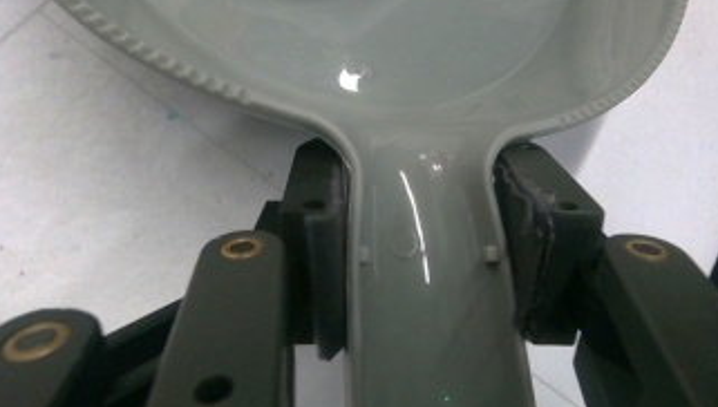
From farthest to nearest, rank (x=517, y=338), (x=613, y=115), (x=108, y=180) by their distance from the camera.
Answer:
(x=613, y=115), (x=108, y=180), (x=517, y=338)

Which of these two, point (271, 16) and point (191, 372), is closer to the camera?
point (191, 372)

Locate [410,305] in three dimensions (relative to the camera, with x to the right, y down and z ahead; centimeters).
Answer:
(1.0, 1.9, 8.9)

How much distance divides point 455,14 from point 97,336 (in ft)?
0.416

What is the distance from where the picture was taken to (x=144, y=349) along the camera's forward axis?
2.86 inches

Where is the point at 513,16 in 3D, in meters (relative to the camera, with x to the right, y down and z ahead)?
(0.047, -0.057, 0.149)

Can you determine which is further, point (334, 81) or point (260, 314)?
point (334, 81)

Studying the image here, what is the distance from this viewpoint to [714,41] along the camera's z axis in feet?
0.570

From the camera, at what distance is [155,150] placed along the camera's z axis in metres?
0.127

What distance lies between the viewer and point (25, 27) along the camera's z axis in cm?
12.8

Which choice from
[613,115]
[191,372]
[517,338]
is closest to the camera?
[191,372]

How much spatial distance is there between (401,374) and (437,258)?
2.3 cm

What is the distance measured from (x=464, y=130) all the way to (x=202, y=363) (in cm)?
7.8

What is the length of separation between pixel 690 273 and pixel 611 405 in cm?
2.3

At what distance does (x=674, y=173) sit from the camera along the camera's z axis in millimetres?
156

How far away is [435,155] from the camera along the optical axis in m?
0.104

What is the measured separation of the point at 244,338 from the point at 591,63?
0.390 feet

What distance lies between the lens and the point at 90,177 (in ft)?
0.401

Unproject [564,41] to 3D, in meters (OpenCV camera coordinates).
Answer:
(0.062, -0.049, 0.144)

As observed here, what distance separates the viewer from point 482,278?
0.297ft

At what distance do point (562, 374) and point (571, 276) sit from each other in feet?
0.214

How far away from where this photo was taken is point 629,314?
65mm

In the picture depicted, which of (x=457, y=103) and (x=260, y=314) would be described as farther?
(x=457, y=103)
